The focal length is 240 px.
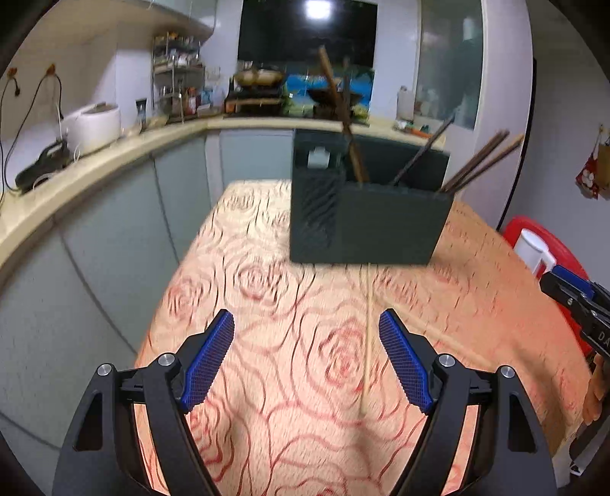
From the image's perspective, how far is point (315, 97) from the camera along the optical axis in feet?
3.44

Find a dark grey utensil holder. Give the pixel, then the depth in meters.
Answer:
(381, 224), 0.273 meters

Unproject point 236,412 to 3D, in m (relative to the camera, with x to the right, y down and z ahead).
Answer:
(-0.056, 0.130, 0.154)

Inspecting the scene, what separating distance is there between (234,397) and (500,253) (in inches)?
20.97

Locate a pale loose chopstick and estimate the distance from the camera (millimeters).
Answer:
[367, 336], 225 millimeters

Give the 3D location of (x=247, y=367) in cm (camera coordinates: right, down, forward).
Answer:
(-5.1, 10.2, 19.0)

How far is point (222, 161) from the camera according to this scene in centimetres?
107.9

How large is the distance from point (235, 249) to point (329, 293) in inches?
5.89

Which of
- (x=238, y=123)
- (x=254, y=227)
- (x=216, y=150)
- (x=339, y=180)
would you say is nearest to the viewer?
(x=339, y=180)

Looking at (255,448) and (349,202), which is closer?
(255,448)

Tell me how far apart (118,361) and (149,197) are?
1.760ft

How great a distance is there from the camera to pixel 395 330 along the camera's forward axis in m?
0.10

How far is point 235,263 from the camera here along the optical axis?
303mm

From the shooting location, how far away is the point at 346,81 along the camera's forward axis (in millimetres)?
215

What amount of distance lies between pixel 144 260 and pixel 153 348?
1.976 feet

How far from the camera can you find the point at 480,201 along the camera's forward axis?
33.17 inches

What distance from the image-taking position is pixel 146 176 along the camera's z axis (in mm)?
607

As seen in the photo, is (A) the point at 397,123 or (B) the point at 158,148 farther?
(A) the point at 397,123

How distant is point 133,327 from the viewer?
0.58 meters
